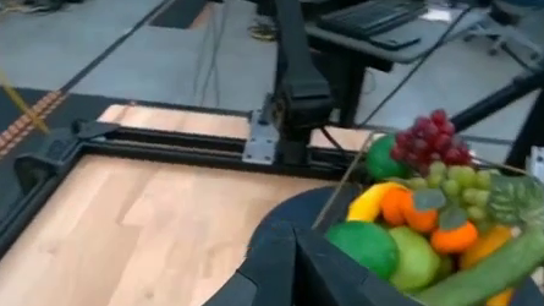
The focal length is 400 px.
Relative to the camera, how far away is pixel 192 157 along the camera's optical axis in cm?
67.2

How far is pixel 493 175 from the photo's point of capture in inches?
15.43

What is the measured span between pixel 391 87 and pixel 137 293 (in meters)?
2.838

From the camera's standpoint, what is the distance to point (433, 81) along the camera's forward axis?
10.364ft

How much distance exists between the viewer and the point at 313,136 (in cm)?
78.4

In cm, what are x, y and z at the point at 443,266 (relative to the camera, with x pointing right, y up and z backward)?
(17.3, -11.5, -40.2)

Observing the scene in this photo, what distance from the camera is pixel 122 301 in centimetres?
44.4

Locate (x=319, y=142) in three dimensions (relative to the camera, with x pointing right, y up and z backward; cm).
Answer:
(9.0, 1.9, -76.7)

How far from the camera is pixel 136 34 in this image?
138.61 inches

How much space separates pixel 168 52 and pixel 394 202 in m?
3.088

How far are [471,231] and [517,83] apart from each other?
296mm

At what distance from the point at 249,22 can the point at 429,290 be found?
3.902 meters

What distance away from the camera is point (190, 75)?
9.530 ft

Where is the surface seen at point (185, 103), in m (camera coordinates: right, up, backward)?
(-0.561, 0.315, -2.546)

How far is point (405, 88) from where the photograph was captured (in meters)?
2.988

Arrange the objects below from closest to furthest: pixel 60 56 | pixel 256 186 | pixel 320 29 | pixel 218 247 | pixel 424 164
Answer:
pixel 424 164 → pixel 218 247 → pixel 256 186 → pixel 320 29 → pixel 60 56

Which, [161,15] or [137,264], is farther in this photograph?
[161,15]

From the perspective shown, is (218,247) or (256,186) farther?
(256,186)

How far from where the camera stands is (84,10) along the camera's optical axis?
4.063m

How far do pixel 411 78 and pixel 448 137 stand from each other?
113.05 inches

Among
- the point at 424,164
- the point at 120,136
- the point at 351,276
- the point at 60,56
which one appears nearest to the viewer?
the point at 351,276

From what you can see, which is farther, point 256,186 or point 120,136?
point 120,136

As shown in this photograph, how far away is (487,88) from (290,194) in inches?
118.37
